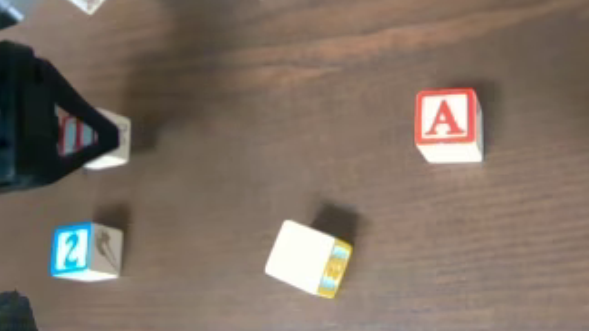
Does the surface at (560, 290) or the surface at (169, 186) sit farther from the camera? The surface at (169, 186), it's more distant.
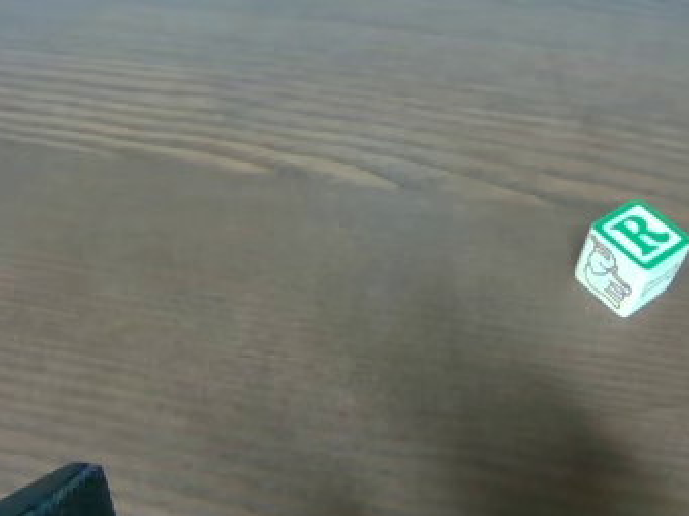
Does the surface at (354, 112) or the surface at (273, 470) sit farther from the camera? The surface at (354, 112), it's more distant.
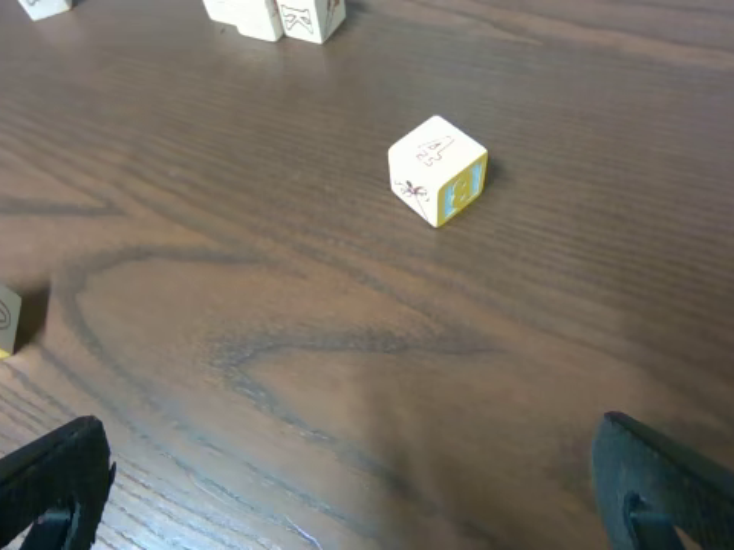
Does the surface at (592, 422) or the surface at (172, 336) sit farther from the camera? The surface at (172, 336), it's more distant.
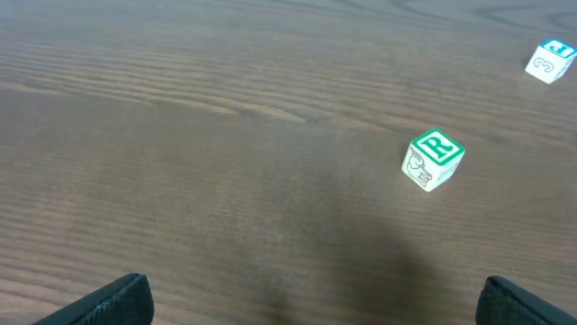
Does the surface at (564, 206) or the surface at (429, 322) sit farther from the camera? The surface at (564, 206), it's more distant.
